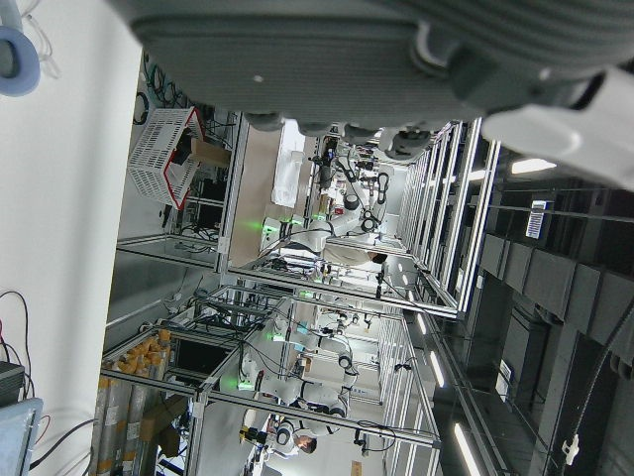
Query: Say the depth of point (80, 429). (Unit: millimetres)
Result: 1060 millimetres
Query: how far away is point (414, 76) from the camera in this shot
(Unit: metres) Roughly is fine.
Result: 0.10 metres
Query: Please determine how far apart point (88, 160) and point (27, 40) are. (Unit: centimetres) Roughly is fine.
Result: 28 centimetres
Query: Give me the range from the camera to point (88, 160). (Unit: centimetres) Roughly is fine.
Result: 97 centimetres
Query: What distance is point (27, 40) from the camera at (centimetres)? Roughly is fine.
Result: 73 centimetres
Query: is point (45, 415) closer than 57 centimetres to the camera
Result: nope
